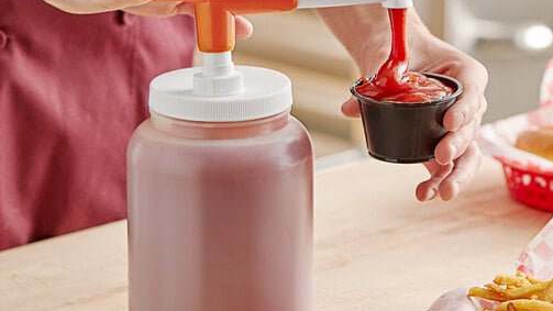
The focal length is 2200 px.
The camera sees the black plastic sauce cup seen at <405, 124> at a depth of 1708 millimetres.
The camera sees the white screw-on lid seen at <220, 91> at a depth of 1678 millimetres.
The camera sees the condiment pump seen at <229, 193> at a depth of 1680 millimetres.
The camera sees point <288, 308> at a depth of 1737 millimetres.
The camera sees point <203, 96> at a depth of 1677 millimetres.
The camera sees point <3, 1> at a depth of 2151 millimetres.
